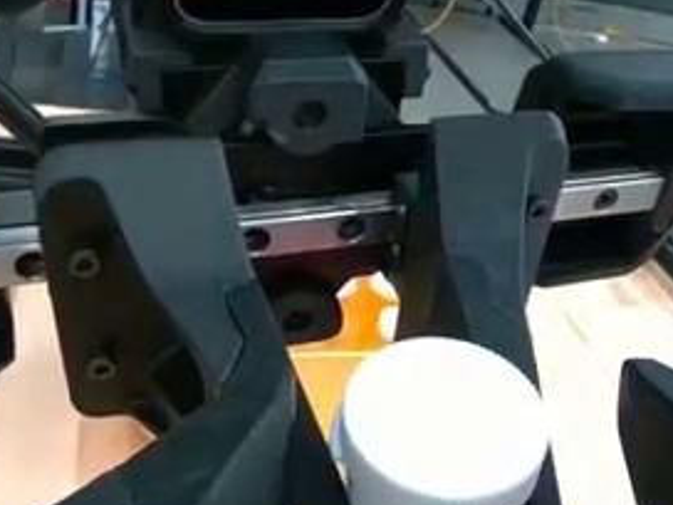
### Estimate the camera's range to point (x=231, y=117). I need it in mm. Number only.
157

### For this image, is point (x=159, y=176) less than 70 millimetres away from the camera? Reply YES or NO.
NO

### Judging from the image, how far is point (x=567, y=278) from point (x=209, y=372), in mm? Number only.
109

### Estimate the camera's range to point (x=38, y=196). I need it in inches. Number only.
5.0

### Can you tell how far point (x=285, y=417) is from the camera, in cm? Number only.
10.0

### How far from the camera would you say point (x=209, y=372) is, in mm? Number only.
119

